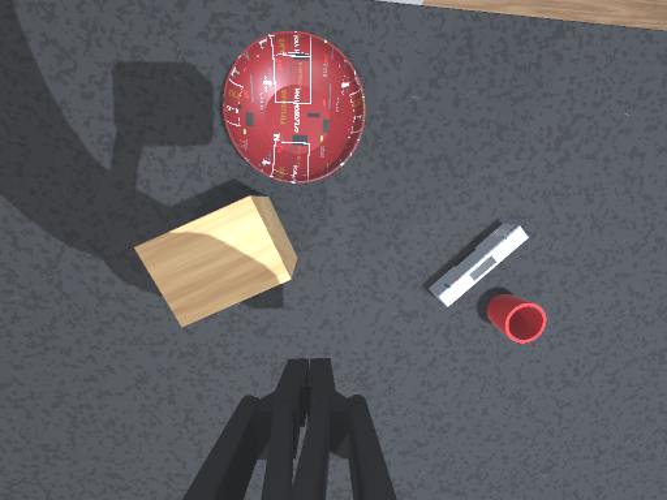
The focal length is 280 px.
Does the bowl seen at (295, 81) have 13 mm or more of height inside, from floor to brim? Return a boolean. true
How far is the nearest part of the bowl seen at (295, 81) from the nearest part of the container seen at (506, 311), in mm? 182
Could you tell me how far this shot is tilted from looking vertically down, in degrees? 11
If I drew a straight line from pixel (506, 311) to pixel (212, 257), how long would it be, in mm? 233
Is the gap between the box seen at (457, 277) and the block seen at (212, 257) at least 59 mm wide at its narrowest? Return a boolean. true
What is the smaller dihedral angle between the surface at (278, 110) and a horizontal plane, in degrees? 0
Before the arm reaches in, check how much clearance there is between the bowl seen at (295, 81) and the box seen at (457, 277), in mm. 132
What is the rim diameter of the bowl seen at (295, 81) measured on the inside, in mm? 96
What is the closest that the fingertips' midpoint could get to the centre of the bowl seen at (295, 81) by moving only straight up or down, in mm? 160
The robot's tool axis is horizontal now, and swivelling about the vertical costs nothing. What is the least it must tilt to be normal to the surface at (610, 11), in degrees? 90
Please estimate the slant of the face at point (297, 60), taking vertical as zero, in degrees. 56
